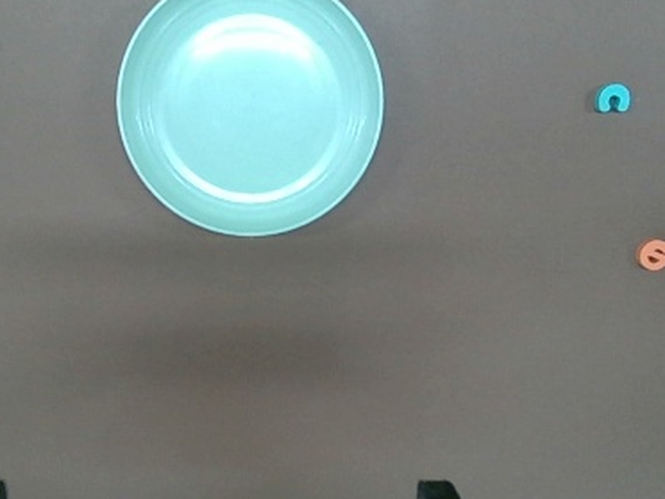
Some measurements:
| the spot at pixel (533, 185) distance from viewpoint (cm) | 57.5 |
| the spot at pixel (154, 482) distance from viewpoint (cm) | 59.6 |
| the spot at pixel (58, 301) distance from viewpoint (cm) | 54.9 |
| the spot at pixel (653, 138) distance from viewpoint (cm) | 57.8 |
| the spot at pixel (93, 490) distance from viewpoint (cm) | 59.1 |
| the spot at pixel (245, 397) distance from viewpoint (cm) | 58.8 |
